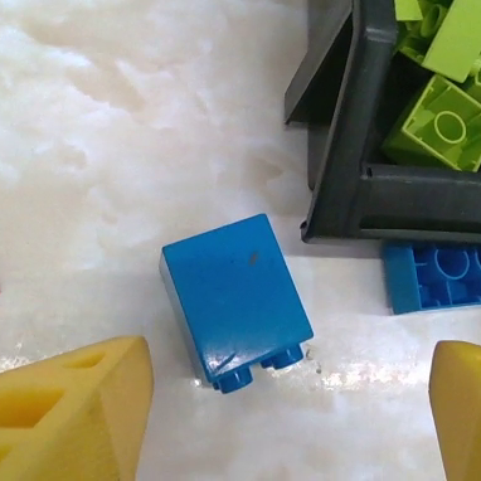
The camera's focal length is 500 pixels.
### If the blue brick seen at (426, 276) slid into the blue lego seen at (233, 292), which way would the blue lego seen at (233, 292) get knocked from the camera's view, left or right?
Left.

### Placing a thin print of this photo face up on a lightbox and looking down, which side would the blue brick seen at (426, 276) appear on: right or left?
Right.

